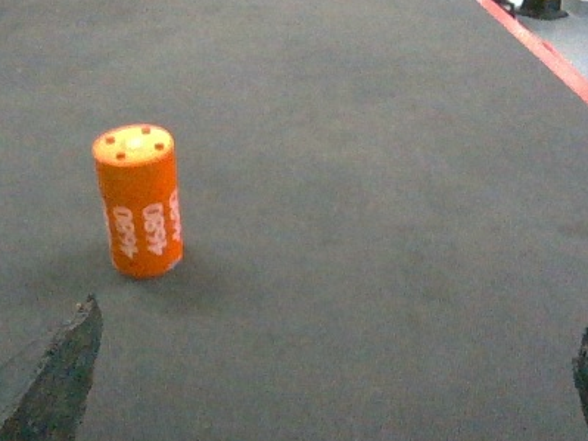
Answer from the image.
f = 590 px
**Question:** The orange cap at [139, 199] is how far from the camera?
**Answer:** approx. 32.4cm

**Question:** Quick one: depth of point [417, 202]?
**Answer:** approx. 44.5cm

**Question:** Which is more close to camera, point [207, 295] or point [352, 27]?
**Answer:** point [207, 295]

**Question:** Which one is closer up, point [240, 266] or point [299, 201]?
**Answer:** point [240, 266]

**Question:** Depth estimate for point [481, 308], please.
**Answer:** approx. 35.0cm

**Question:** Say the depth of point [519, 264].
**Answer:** approx. 38.6cm

